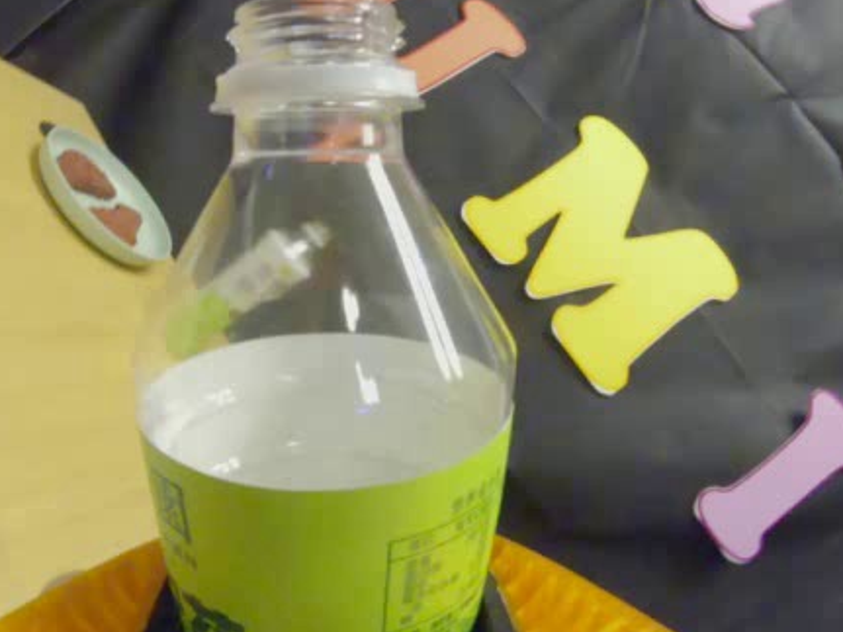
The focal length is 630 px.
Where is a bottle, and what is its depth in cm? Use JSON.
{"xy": [327, 345], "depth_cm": 8.8}
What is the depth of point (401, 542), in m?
0.086
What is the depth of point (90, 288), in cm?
63.7
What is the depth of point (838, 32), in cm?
77.7
